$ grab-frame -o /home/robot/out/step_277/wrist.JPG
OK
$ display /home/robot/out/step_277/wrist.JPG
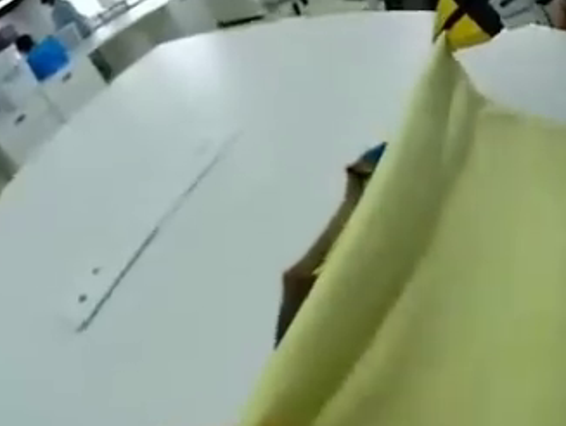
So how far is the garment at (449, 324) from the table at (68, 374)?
302 mm

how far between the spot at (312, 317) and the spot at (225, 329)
130 mm

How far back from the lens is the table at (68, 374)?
257 mm

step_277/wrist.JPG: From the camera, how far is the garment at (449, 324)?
189 mm

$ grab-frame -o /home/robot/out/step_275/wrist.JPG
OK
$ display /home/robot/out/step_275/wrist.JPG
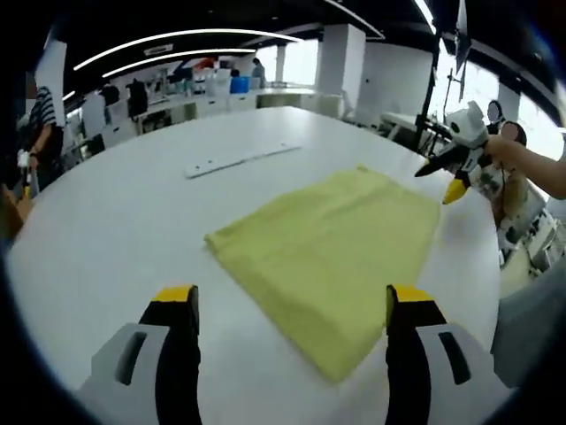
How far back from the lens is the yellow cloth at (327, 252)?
214 mm

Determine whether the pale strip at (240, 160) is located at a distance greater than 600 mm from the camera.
no

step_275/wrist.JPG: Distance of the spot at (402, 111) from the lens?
3161 mm

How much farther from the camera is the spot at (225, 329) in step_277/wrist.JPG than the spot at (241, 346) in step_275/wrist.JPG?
119 mm

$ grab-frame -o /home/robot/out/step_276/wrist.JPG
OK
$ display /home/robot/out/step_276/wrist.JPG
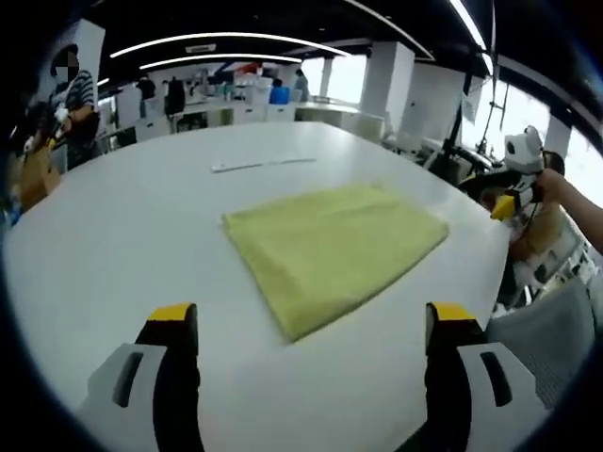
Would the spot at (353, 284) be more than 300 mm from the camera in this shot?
no

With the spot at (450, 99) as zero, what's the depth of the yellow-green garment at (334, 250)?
-2475 mm

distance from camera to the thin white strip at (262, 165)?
492 mm

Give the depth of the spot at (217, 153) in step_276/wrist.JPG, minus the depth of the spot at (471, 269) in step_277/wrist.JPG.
330 mm

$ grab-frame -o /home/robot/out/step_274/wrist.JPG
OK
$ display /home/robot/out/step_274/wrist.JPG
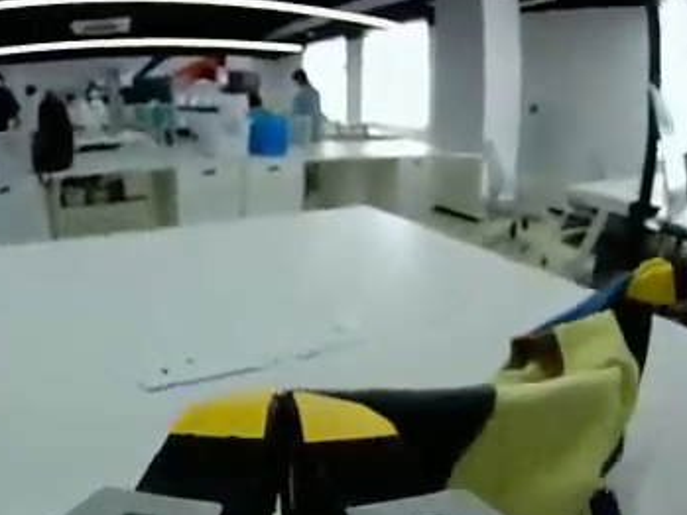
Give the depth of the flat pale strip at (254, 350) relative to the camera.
487 mm

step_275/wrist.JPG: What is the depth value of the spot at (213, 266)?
191 mm

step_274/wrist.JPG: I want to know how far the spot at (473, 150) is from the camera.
3889 mm

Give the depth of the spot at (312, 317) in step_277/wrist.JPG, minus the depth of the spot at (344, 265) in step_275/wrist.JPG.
-65 mm

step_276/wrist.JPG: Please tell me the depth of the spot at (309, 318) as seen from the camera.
192 mm

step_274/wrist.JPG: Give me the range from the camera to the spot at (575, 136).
3776 mm

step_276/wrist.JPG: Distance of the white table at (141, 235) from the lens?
241 mm

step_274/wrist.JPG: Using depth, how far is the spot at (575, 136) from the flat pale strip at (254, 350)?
4385 mm

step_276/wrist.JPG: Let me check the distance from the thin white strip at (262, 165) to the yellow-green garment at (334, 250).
325 mm

